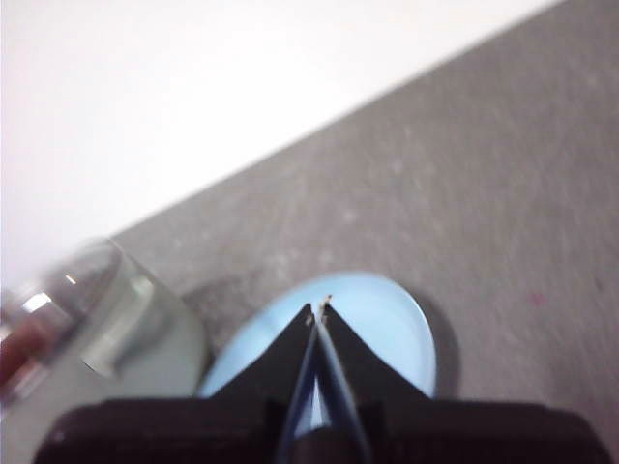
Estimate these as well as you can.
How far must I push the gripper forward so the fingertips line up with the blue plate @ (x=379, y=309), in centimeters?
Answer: The blue plate @ (x=379, y=309) is 18.6 centimeters ahead.
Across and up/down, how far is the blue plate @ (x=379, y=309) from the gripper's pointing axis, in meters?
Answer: The sideways and vertical offset from the gripper's axis to the blue plate @ (x=379, y=309) is 0.050 meters to the right and 0.112 meters down.
